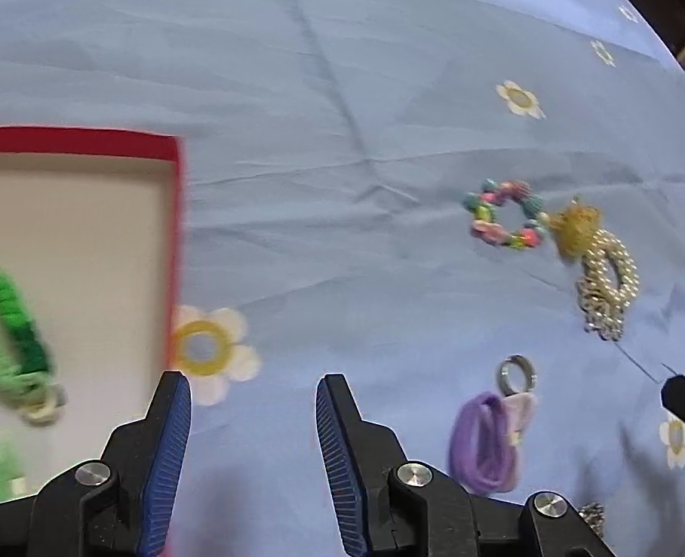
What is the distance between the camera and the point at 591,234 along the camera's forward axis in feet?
0.98

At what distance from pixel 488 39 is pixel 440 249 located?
27.6cm

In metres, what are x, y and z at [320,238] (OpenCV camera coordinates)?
(-0.011, -0.020, 0.238)

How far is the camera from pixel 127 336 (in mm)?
182

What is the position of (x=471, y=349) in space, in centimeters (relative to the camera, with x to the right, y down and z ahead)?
(6.9, 3.7, 24.0)

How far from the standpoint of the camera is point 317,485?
18.2 centimetres

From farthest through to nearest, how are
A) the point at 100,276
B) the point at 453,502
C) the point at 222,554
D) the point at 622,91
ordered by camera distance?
the point at 622,91
the point at 100,276
the point at 222,554
the point at 453,502

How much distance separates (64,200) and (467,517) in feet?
0.71

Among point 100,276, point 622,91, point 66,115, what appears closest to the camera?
point 100,276

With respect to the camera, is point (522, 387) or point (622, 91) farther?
point (622, 91)

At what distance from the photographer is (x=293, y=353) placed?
20.6cm

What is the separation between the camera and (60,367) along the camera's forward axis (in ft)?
0.54

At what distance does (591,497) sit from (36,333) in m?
0.30

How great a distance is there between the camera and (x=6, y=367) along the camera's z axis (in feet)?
0.47

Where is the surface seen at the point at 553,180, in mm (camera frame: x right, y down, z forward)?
(169, -75, 335)

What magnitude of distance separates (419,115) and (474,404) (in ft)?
0.64

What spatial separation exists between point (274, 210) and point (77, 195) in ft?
0.34

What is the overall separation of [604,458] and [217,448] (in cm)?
22.8

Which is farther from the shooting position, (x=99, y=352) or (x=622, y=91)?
(x=622, y=91)

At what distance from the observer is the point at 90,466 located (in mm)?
74

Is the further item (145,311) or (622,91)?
(622,91)

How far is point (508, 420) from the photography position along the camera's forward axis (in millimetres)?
209

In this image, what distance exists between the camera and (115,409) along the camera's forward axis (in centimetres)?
16.7
